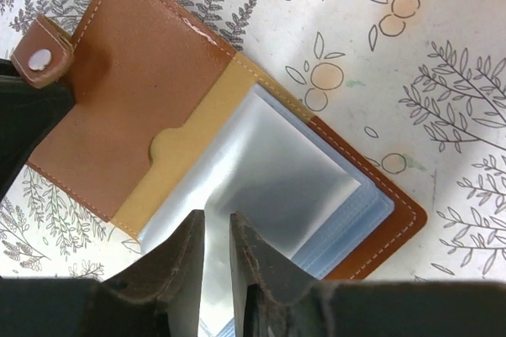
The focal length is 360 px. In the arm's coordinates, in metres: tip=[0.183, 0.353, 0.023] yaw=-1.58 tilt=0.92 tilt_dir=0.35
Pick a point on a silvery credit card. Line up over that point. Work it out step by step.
Silvery credit card: pixel (280, 159)
Going straight down, the gripper lands at: (226, 217)
Error right in the image ~ 0.025 m
Error up in the image ~ 0.024 m
Image right, in the arm's axes = (cos(yaw), sin(yaw)) = (cos(-1.58), sin(-1.58)) = (-0.009, -1.000)
Image up, in the arm's axes = (-sin(yaw), cos(yaw)) = (1.000, -0.009)
Move = error right * image right + error up * image up = 0.025 * (-0.009, -1.000) + 0.024 * (1.000, -0.009) = (0.024, -0.025) m
Goal = tip + move = (0.183, 0.353) + (0.024, -0.025) = (0.207, 0.328) m
Distance to move = sqrt(0.024**2 + (-0.025)**2) = 0.035 m
Lined up before moving (within 0.02 m)? 0.035 >= 0.02, so no
